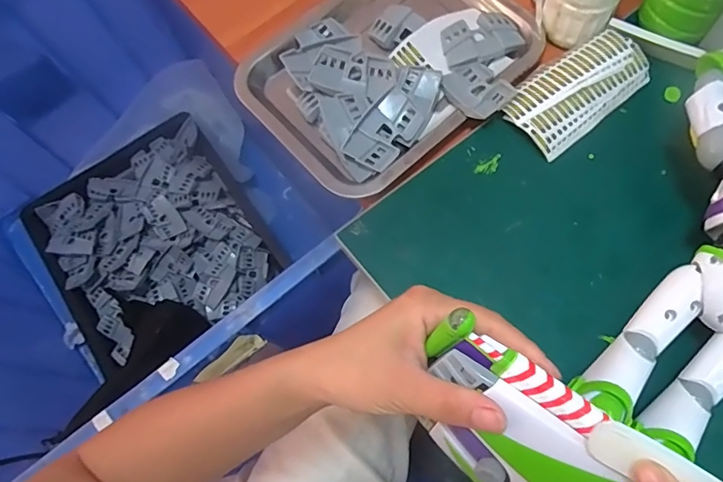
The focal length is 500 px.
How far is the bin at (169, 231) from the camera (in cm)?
81.3
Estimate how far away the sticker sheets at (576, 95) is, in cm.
42.6
